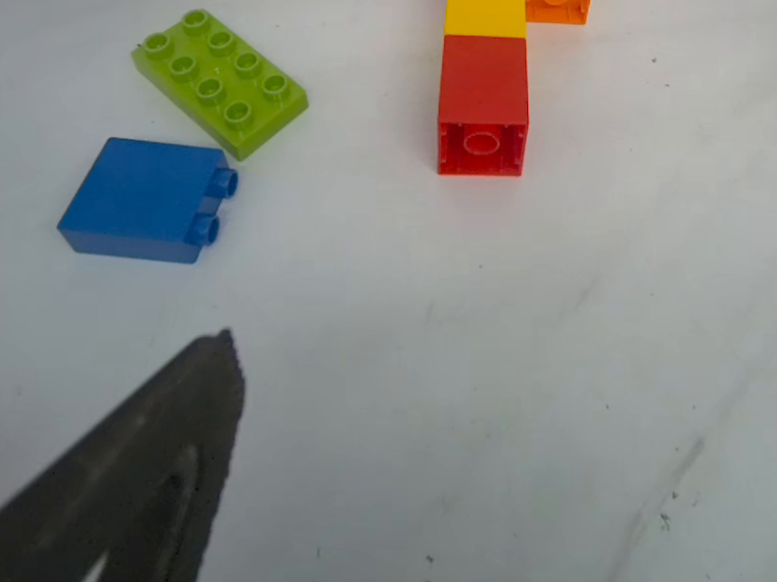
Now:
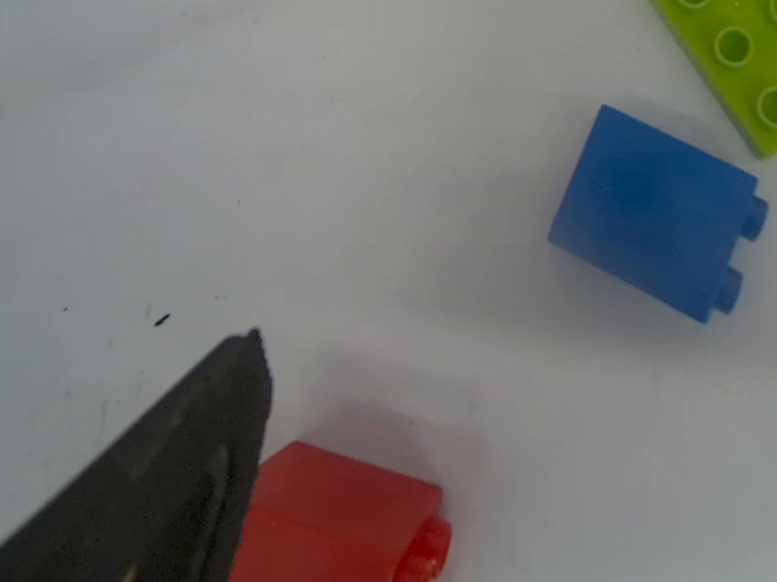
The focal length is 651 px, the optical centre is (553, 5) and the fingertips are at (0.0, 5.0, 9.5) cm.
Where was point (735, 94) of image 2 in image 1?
[211, 114]
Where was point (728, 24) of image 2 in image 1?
[205, 76]
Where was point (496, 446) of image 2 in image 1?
[1, 424]
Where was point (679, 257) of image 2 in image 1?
[164, 212]
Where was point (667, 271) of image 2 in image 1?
[155, 224]
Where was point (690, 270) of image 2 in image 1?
[174, 218]
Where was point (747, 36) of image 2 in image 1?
[218, 80]
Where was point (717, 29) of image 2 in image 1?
[197, 80]
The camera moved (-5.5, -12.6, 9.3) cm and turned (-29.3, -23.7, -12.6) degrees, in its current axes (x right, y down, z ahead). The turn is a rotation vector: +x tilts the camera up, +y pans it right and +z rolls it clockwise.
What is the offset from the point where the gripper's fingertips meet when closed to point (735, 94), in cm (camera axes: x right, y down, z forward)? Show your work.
In image 1: (211, 114)
Lens distortion: small
Without the rotation = (211, 114) rotated by (29.3, 23.7, 12.6) degrees = (521, -271)
Parallax in y = -271 − 94 = -365 px
Pixels from centre = -271 − 5 = -276 px
Depth = (focal length × move down − pixels from centre × move ahead) / parallax = (651 × (-12.6) − (-276) × 9.3) / (-365) = (-8202.6 − (-2566.8)) / (-365) = -5635.8 / (-365) = 15.4 cm
Right of the camera = (x − centre x) × depth / focal length = (735 − 553) × 15.4 / 651 = 4.3 cm
Down from the camera = (y − centre y) × depth / focal length = (94 − 5) × 15.4 / 651 = 2.1 cm
Offset = (right, down, depth) − fingertips = (4.3, 2.1, 15.4) − (0.0, 5.0, 9.5) = (4.3, -2.9, 5.9) cm
Would closing now pinch that exact spot? no
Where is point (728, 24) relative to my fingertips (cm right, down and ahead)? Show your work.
In image 1: (205, 76)
Lens distortion: small
Without the rotation = (205, 76) rotated by (29.3, 23.7, 12.6) degrees = (519, -311)
Parallax in y = -311 − 24 = -335 px
Pixels from centre = -311 − 5 = -316 px
Depth = (focal length × move down − pixels from centre × move ahead) / parallax = (651 × (-12.6) − (-316) × 9.3) / (-335) = (-8202.6 − (-2938.8)) / (-335) = -5263.8 / (-335) = 15.7 cm
Right of the camera = (x − centre x) × depth / focal length = (728 − 553) × 15.7 / 651 = 4.2 cm
Down from the camera = (y − centre y) × depth / focal length = (24 − 5) × 15.7 / 651 = 0.5 cm
Offset = (right, down, depth) − fingertips = (4.2, 0.5, 15.7) − (0.0, 5.0, 9.5) = (4.2, -4.5, 6.2) cm
Would closing now pinch that exact spot? no
